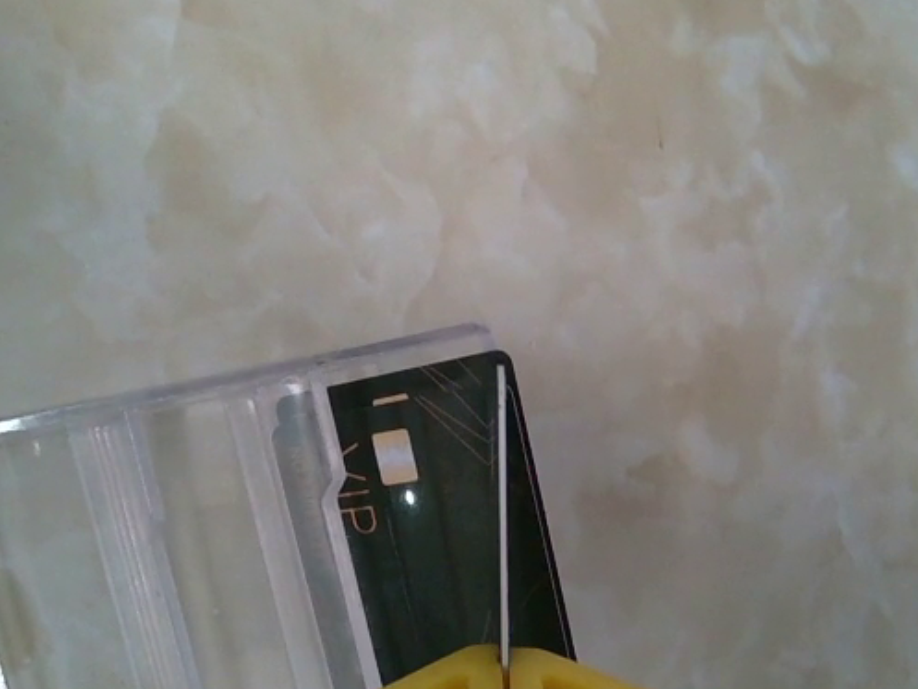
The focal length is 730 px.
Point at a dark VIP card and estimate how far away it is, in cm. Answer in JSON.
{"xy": [418, 499], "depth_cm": 14.4}
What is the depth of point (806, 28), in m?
0.249
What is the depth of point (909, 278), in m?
0.267
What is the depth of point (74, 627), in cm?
17.1
